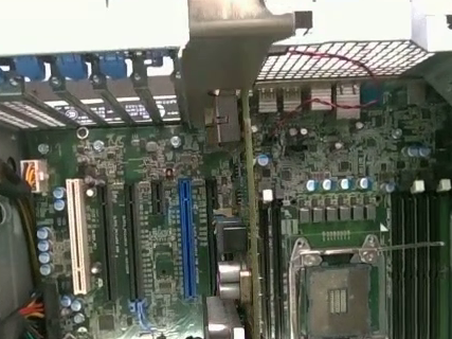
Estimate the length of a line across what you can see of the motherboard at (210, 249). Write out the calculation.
Real size ≈ 31.6 cm
Edge pixels: (38, 249), (446, 249)
Size in pixels = 446 − 38 = 408 px
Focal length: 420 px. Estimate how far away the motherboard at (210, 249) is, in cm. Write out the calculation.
Distance = focal length × real size ÷ size in pixels = 420 × 31.6 ÷ 408 = 32.5 cm
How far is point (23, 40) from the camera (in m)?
0.165
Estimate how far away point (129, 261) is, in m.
0.322
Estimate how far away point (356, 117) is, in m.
0.290
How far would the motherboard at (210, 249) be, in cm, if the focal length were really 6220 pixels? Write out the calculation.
Distance = focal length × real size ÷ size in pixels = 6220 × 31.6 ÷ 408 = 481.7 cm
